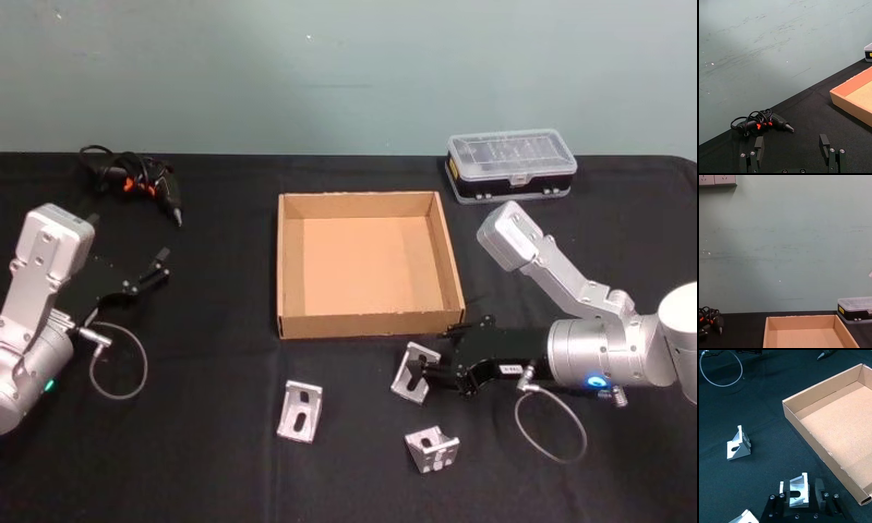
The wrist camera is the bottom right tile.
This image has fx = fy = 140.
I need to know which is nearer the camera, the box wall located at (821, 447) or pixel (861, 394).
That's the box wall located at (821, 447).
Pixel (741, 507) is it farther from camera than pixel (790, 386)?
No.
Judging by depth only, is pixel (830, 444) nearer to the viewer than pixel (870, 399)?
Yes.
Let me know the depth of pixel (840, 395).
That's 30.2 centimeters.
Determine whether pixel (805, 508) is positioned at a distance of less than 35 centimeters from the camera.
Yes.
